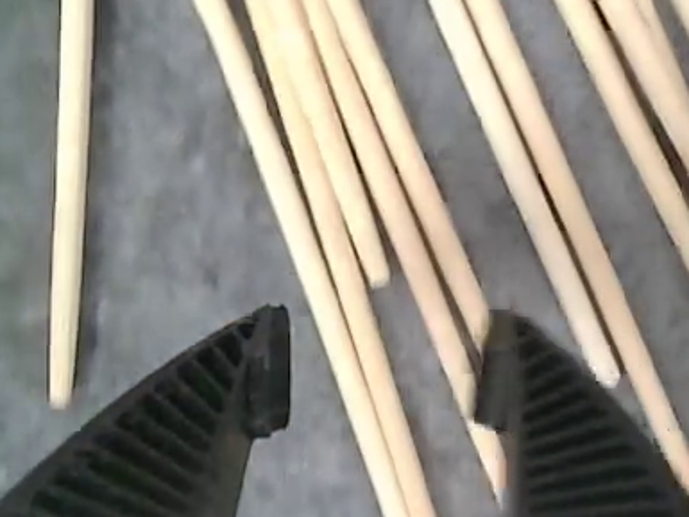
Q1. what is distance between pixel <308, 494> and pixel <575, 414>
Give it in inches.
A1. About 3.7 inches, straight-line.

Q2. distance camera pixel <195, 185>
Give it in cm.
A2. 16.2 centimeters.

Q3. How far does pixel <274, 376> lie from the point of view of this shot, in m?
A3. Pixel <274, 376> sits about 0.123 meters away.

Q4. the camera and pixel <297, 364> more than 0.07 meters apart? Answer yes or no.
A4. yes

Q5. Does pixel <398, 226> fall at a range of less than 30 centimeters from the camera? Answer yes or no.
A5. yes

